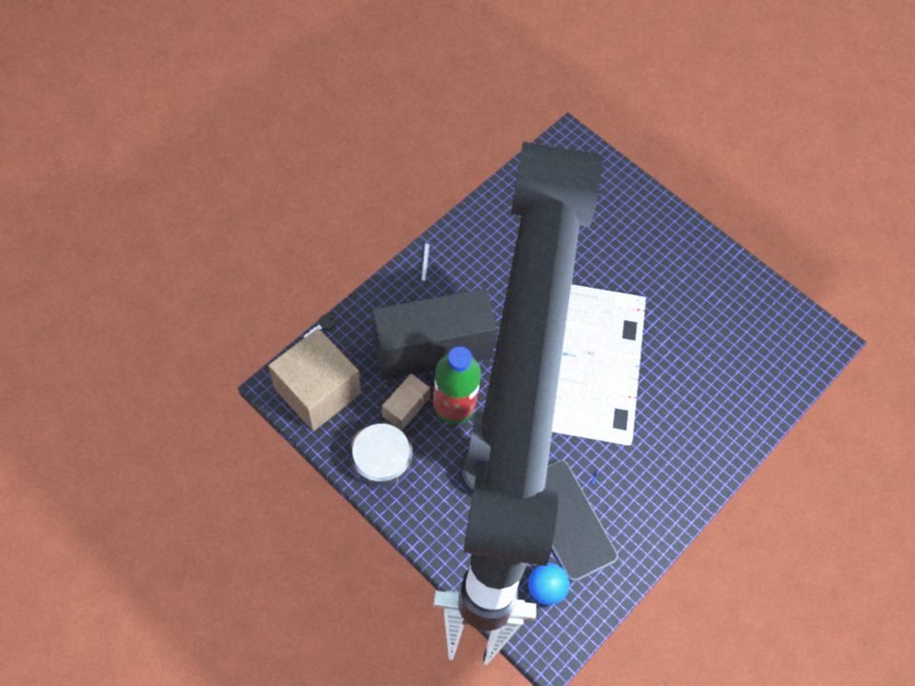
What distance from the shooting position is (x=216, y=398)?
2271 millimetres

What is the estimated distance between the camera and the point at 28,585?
2066mm

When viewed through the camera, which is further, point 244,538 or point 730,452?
point 244,538

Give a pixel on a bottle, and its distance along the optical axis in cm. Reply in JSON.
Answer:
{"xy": [456, 386], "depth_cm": 131.6}

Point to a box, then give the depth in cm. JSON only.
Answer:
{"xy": [406, 401], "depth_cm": 138.9}

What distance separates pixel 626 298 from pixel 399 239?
106.6 centimetres

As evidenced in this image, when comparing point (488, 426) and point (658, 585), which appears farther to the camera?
point (658, 585)

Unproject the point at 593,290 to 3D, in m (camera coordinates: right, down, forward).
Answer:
(0.205, -0.080, 1.516)

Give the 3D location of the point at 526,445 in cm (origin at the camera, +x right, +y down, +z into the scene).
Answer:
(5.4, 8.0, 78.5)

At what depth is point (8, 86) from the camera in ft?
8.631

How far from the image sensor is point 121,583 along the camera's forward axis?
2.077m

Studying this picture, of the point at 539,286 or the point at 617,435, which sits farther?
the point at 617,435

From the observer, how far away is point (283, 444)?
7.318 feet

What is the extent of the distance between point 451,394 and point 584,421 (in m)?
0.213

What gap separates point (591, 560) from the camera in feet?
4.382

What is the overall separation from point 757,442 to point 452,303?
18.86 inches

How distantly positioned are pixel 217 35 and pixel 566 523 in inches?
76.19

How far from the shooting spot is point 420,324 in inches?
54.35

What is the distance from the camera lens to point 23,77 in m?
2.646
